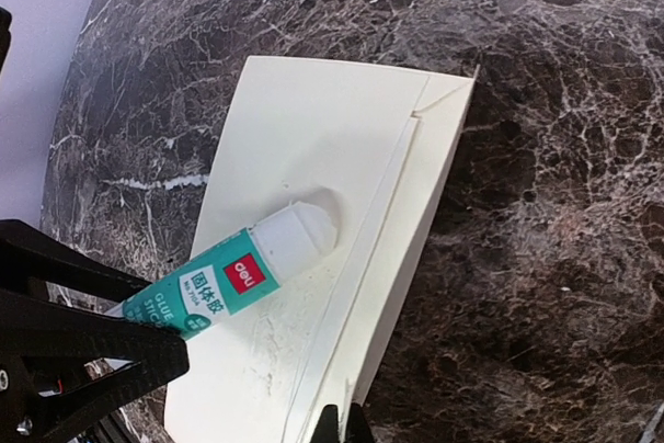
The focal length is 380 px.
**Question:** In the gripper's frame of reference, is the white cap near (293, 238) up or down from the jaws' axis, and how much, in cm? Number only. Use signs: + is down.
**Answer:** -3.4

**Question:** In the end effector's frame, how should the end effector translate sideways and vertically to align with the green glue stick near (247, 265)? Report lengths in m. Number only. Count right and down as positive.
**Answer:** -0.029, -0.028

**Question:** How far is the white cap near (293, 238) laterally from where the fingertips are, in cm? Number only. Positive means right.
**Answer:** -1.5

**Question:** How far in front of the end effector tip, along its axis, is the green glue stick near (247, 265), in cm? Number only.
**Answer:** 3.4

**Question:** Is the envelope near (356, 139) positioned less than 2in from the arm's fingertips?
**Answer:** no

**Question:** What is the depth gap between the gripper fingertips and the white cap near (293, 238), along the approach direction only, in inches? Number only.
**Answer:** 1.7

